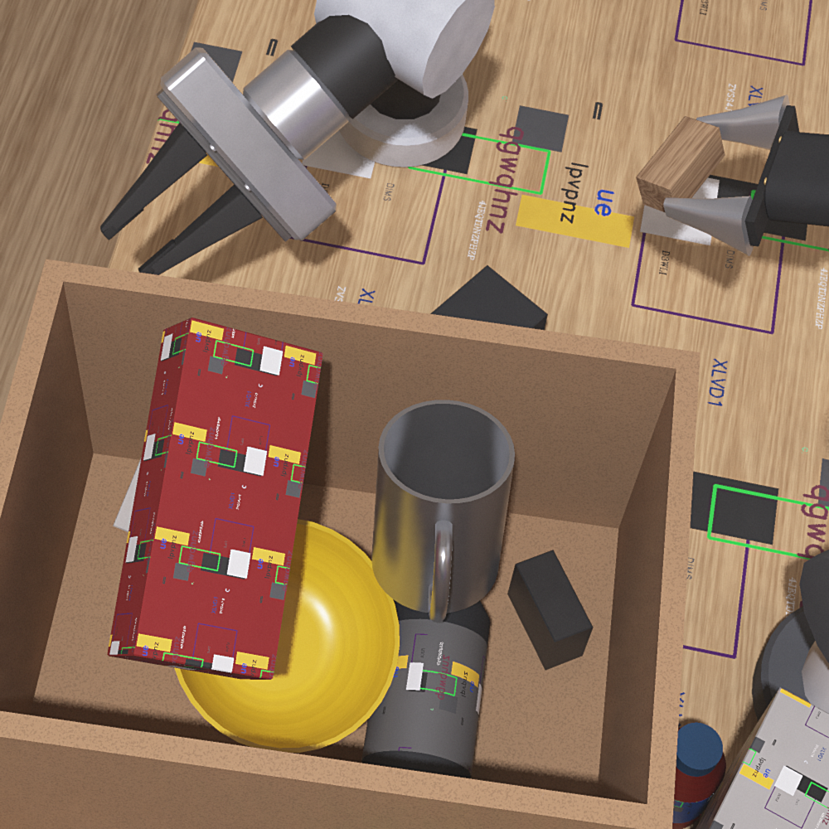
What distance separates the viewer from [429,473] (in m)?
1.160

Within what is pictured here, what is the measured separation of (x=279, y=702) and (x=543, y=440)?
0.240 metres

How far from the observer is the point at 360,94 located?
46.38 inches

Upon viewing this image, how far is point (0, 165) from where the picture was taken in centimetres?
225.7

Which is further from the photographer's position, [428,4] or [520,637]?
[520,637]

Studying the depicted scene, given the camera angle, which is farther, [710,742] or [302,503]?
[302,503]

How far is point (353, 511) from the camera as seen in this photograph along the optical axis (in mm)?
1306

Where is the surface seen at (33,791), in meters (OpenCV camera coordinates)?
(-0.215, 0.213, 1.058)

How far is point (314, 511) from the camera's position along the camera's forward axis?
1.304 meters

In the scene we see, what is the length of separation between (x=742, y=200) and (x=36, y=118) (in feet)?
4.460

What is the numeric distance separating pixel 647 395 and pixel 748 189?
1.234 ft

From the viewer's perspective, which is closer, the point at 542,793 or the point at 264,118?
the point at 542,793

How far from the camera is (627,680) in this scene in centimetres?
114.2

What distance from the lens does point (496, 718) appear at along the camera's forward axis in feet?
4.059

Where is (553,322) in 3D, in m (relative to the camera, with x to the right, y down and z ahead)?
(0.104, -0.069, 1.398)

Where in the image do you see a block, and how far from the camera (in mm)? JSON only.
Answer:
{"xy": [681, 163], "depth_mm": 1168}

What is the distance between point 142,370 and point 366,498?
0.197m

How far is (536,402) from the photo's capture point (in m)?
1.179
